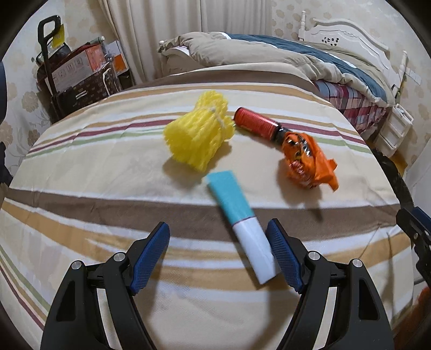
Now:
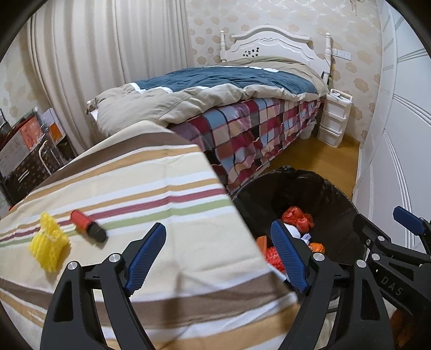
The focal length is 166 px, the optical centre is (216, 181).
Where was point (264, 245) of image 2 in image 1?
hidden
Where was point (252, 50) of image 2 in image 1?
[331, 39]
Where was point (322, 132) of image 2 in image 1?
[379, 139]
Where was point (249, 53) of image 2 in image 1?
[328, 41]
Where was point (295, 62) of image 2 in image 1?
[371, 65]
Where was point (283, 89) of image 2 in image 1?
[367, 88]
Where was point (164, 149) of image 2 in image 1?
[311, 95]
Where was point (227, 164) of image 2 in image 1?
hidden
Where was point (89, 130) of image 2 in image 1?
[154, 69]
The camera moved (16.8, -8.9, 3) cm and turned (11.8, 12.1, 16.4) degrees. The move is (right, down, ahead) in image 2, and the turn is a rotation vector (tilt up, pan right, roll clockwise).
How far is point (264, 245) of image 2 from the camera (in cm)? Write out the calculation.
In image 1: hidden, so can't triangulate
Depth ≈ 28.2 cm
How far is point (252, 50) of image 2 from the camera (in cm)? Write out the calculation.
In image 1: (331, 39)
Lens distortion: too large to triangulate
Depth ≈ 163.0 cm
